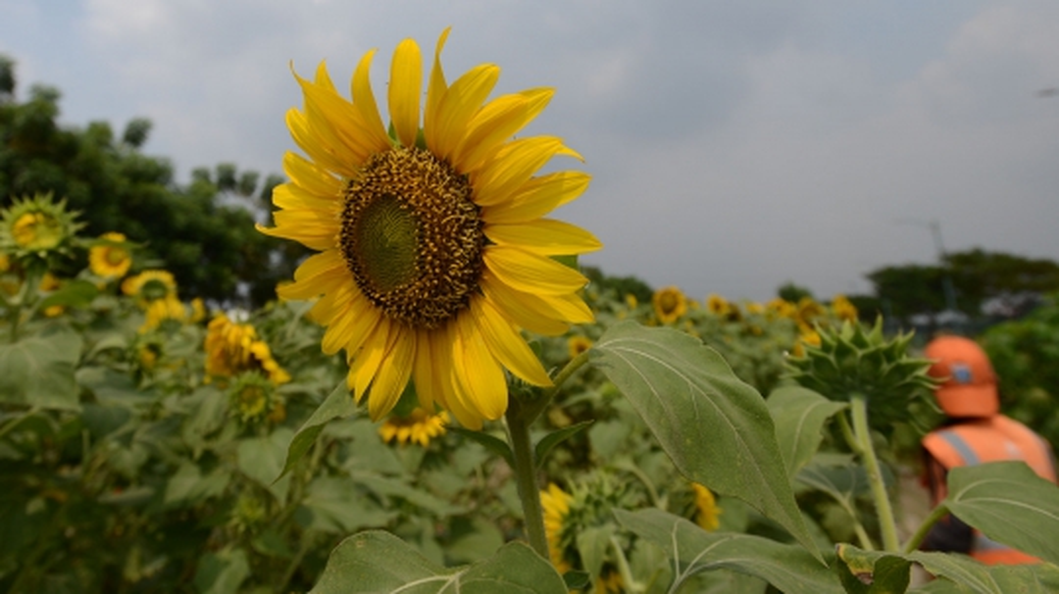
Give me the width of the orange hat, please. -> About 16 centimeters.
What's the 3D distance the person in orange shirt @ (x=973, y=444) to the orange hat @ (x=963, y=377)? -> About 18 centimeters.
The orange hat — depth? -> About 221 centimeters.
